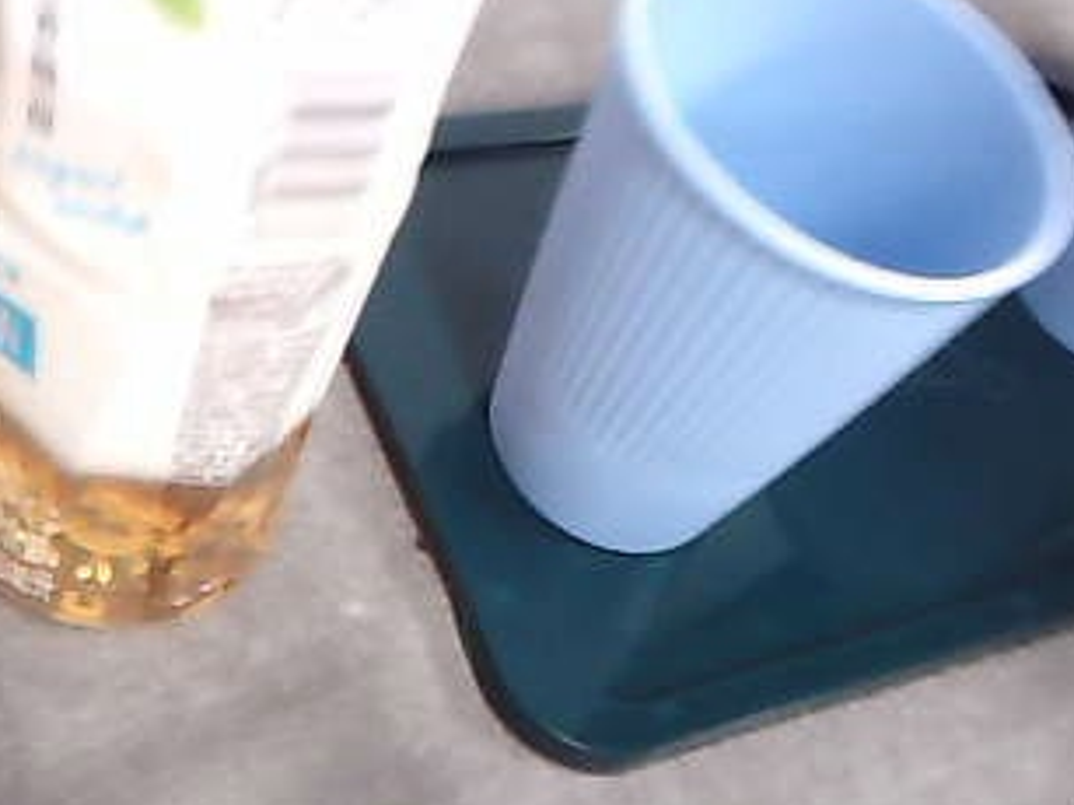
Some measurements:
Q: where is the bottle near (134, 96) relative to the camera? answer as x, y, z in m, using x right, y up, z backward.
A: (-0.045, 0.045, -0.192)
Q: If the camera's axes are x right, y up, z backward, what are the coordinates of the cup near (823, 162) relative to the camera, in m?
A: (0.063, 0.060, -0.317)
